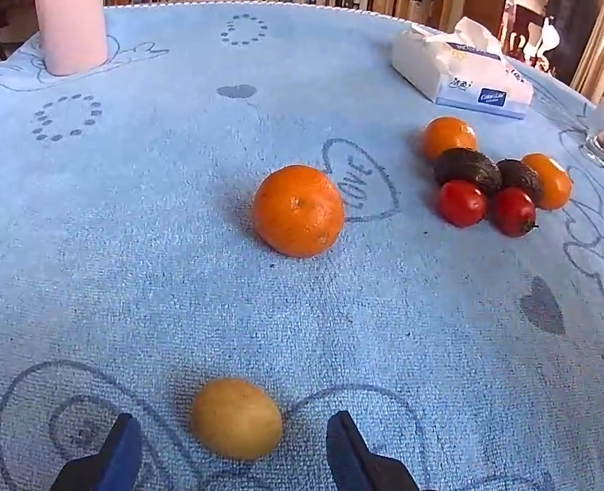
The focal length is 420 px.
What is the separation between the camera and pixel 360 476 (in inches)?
3.26

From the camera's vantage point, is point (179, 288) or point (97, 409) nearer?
point (97, 409)

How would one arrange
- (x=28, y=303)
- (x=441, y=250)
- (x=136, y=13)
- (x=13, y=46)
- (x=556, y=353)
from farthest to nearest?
(x=13, y=46) → (x=136, y=13) → (x=441, y=250) → (x=556, y=353) → (x=28, y=303)

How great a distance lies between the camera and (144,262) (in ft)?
0.554

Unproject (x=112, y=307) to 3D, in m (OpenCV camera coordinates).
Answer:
(-0.073, 0.023, 0.149)

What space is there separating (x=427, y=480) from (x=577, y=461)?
7.8cm

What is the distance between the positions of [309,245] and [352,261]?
26 millimetres

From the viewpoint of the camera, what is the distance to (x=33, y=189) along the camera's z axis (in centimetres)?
18.5

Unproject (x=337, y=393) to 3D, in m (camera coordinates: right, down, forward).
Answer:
(0.013, 0.051, 0.139)

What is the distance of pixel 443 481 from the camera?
12.1 cm

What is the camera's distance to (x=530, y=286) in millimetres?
204

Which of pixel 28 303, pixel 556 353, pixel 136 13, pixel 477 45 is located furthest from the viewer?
pixel 136 13

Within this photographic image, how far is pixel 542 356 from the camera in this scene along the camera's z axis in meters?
0.170

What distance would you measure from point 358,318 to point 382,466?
8.4cm

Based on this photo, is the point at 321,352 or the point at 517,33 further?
the point at 517,33

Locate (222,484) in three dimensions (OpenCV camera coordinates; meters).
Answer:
(-0.022, 0.072, 0.110)

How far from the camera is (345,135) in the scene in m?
0.276

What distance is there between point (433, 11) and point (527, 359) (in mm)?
1212

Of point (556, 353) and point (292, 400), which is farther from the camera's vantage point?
point (556, 353)

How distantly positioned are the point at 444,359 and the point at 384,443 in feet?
0.155

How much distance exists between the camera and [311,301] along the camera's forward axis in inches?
6.65

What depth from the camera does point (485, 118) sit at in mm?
356

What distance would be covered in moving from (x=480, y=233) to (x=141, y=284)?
182mm
